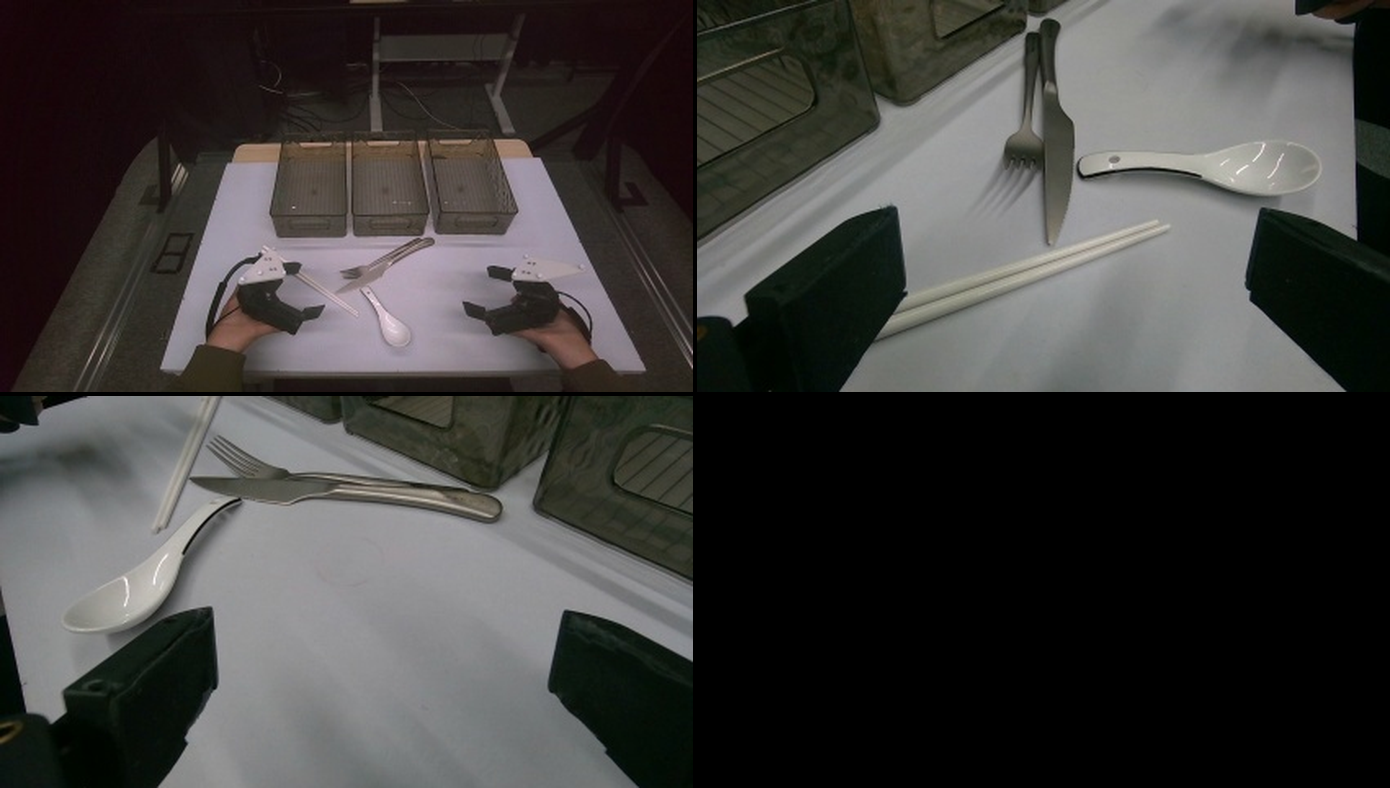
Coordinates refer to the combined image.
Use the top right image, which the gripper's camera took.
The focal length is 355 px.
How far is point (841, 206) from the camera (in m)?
0.177
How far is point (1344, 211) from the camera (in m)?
0.205
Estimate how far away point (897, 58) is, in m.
0.205
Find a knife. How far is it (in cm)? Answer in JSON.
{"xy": [1057, 139], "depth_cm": 21.8}
